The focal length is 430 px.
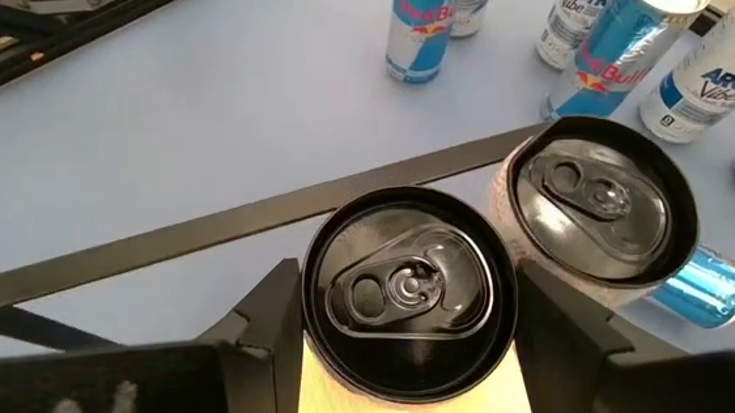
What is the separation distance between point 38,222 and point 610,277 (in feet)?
1.214

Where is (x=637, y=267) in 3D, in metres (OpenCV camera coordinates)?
(0.081, 0.018, 0.124)

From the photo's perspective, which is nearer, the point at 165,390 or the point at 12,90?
the point at 165,390

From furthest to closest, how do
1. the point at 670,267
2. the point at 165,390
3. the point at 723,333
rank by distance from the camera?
the point at 723,333
the point at 670,267
the point at 165,390

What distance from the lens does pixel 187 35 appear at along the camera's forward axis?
0.401 m

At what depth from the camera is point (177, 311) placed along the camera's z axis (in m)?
0.301

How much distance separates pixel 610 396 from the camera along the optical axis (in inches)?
2.48

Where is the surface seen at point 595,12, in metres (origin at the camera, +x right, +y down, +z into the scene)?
(0.193, -0.164, 0.352)

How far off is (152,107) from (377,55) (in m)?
0.205

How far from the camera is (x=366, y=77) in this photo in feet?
1.269

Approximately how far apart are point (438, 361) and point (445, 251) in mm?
30

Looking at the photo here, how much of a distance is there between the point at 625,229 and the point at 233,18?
0.400 meters

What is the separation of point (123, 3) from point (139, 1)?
14 millimetres

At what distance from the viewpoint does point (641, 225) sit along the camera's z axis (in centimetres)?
12.8

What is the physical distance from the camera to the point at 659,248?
126mm

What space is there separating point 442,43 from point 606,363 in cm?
33.7

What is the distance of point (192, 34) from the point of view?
1.317 ft

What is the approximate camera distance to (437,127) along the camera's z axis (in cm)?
36.9

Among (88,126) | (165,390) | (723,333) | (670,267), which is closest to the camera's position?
(165,390)

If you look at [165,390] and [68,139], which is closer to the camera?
[165,390]

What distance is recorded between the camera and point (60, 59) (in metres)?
0.384

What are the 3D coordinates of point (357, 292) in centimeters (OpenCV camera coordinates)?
(-0.3, 2.4, 11.9)

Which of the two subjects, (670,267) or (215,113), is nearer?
(670,267)
